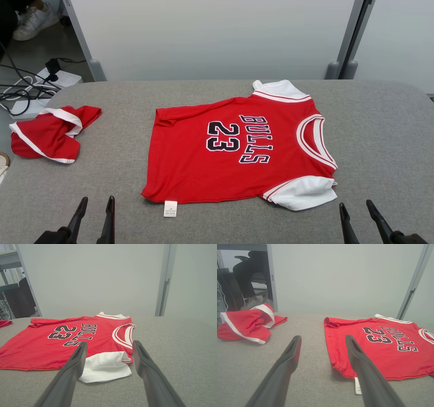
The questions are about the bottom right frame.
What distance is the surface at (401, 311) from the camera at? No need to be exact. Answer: 90 centimetres
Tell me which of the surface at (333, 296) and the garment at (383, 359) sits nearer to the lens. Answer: the garment at (383, 359)
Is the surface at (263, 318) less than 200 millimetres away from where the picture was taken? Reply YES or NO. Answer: NO
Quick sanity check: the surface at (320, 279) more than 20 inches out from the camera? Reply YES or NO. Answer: YES
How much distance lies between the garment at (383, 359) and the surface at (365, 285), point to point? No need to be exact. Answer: 66 centimetres
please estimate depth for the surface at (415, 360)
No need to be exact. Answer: 29 centimetres
